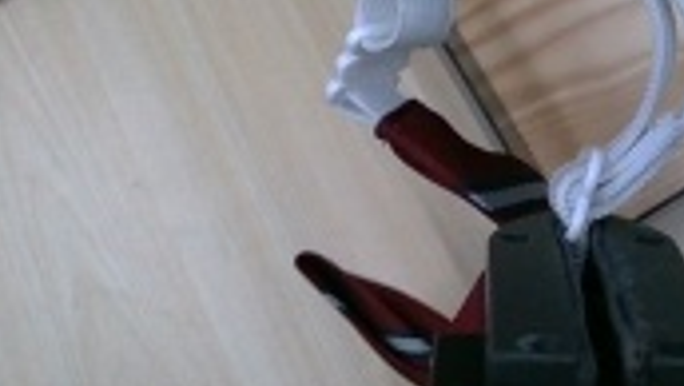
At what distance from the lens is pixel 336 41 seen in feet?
1.126

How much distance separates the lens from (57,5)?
0.369 m

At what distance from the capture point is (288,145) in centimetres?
33.8

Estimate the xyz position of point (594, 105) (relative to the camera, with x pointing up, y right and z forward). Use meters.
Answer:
(0.032, 0.093, 0.308)

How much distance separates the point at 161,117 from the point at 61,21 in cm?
5.9

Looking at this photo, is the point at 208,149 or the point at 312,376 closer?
the point at 312,376

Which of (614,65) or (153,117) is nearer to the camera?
(614,65)

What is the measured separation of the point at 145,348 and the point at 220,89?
101 mm

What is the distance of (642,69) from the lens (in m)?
0.307

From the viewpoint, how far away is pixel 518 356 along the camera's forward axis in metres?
0.072

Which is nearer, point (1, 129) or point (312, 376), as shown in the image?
point (312, 376)

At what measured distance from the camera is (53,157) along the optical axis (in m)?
0.355

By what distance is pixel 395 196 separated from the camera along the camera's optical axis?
326mm

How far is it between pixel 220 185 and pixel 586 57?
14.6 cm

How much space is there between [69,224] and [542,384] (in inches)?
11.79

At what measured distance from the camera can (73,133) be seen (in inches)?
13.99

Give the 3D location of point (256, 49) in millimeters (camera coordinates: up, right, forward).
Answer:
(55, -31, 349)

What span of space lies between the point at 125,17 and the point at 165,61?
1.00 inches

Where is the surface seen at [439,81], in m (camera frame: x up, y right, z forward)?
(0.042, 0.038, 0.331)

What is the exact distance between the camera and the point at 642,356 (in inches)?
2.80

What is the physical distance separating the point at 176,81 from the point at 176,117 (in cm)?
1.5
